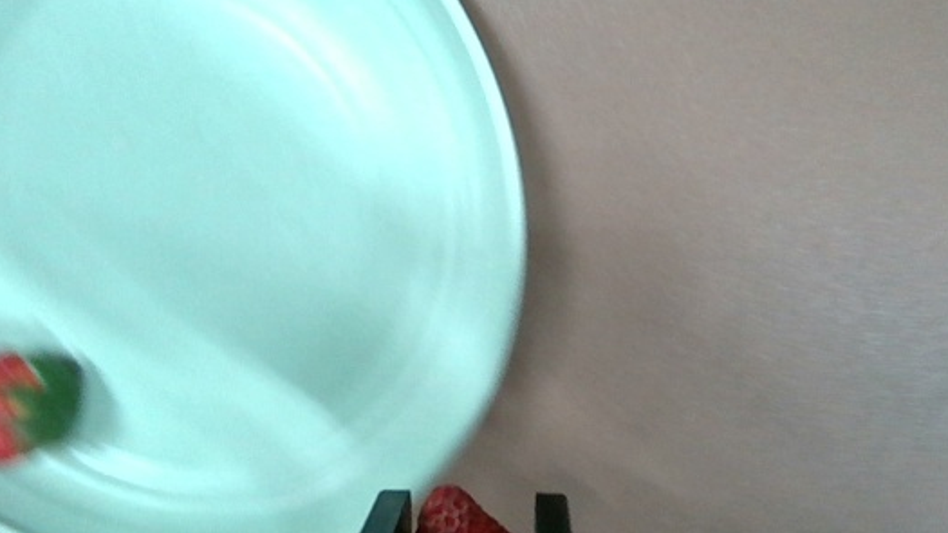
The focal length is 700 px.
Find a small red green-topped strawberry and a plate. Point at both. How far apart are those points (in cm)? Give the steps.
Small red green-topped strawberry: pixel (9, 405), depth ≈ 18.3 cm
Plate: pixel (226, 179), depth ≈ 18.3 cm
Offset in the image plane ≈ 8.3 cm
Depth offset = 18.3 - 18.3 = 0.0 cm
Distance = √(offset in the image plane² + depth offset²) = √(8.3² + 0.0²) = 8.3 cm
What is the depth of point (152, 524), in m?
0.202
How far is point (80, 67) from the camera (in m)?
0.178
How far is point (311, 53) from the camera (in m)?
0.172
